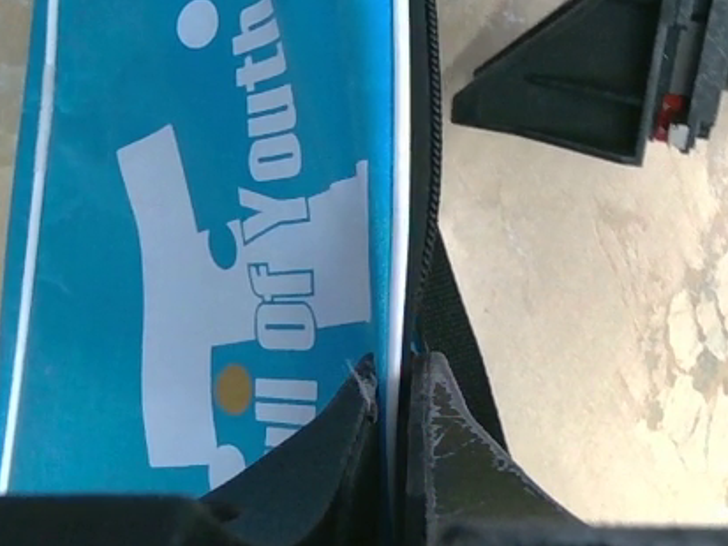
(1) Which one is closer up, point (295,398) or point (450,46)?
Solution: point (295,398)
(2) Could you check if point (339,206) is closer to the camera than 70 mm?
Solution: no
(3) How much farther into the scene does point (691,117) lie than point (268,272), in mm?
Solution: 90
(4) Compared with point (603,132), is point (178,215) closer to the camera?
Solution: yes
